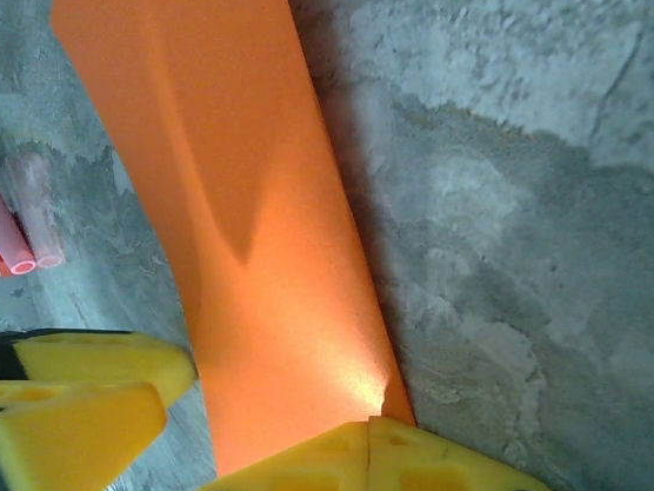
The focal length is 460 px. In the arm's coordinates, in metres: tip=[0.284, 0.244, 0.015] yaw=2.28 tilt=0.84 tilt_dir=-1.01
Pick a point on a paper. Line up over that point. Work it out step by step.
Paper: at (247, 220)
Spot straight below the gripper: (375, 438)
Gap right in the image ≈ -0.038 m
Gap up in the image ≈ 0.040 m
Image right, in the arm's axes = (cos(yaw), sin(yaw)) = (cos(2.28), sin(2.28)) = (-0.651, 0.759)
Image up, in the arm's axes = (-sin(yaw), cos(yaw)) = (-0.759, -0.651)
Move = gap right × image right + gap up × image up = -0.038 × (-0.651, 0.759) + 0.040 × (-0.759, -0.651) = (-0.006, -0.055) m
Target = tip + move = (0.284, 0.244) + (-0.006, -0.055) = (0.278, 0.189) m
Distance to move = √((-0.006)² + (-0.055)²) = 0.055 m
Lined up to begin with (within 0.02 m)? 0.055 ≥ 0.02, so no
